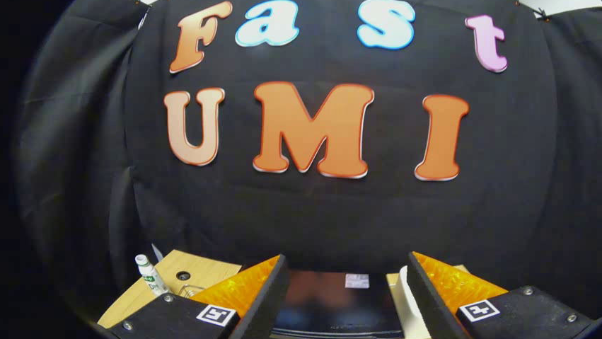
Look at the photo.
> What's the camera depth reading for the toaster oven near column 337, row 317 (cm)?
30.9 cm.
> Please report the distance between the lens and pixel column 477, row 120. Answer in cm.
55.6 cm.
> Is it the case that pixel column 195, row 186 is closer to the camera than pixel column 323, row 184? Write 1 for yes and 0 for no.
0
